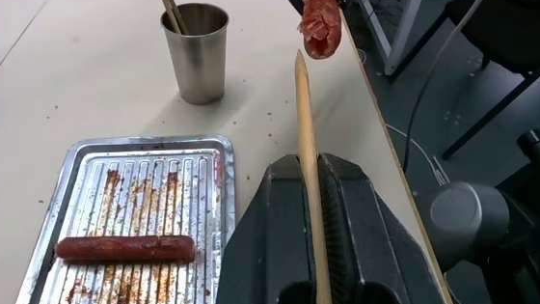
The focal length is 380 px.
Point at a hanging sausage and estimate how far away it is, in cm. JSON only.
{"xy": [320, 11], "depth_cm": 17.4}
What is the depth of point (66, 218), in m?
0.281
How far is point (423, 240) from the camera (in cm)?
30.1
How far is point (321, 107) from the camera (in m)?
0.394
